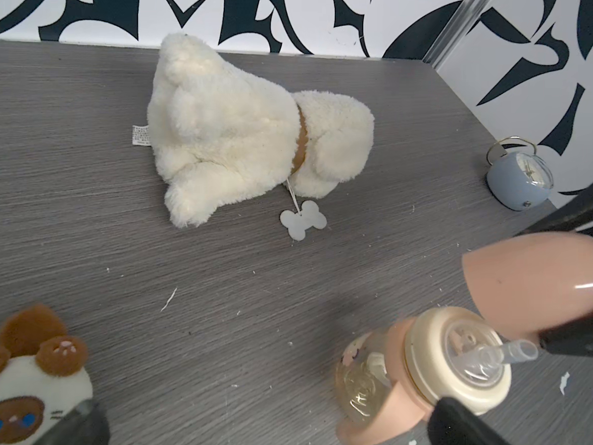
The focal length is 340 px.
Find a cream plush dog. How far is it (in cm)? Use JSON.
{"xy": [238, 134], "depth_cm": 29.5}
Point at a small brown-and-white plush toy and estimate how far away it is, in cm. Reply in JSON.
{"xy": [12, 388], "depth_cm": 19.3}
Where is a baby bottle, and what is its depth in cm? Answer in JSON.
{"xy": [440, 355], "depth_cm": 19.6}
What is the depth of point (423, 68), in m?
0.726
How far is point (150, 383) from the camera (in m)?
0.252
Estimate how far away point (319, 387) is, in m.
0.292
